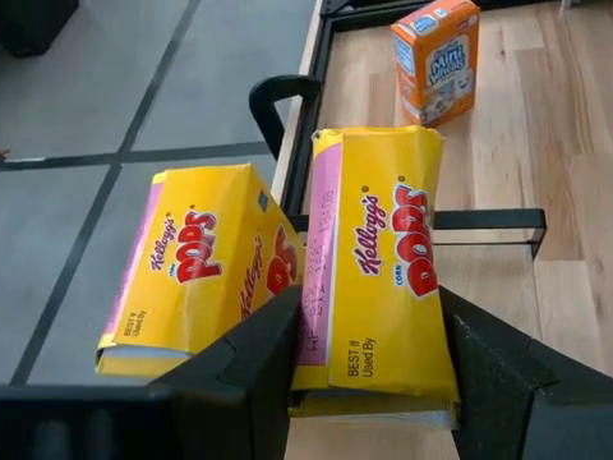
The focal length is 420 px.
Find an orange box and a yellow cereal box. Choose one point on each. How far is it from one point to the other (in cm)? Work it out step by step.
Orange box: pixel (437, 31), depth ≈ 38.4 cm
Yellow cereal box: pixel (372, 330), depth ≈ 8.2 cm
Offset in the image plane ≈ 22.7 cm
Depth offset = 38.4 - 8.2 = 30.2 cm
Straight-line distance = √(offset in the image plane² + depth offset²) = √(22.7² + 30.2²) = 37.8 cm
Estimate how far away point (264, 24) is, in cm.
231.7
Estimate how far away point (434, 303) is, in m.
0.086
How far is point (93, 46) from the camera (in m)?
2.715
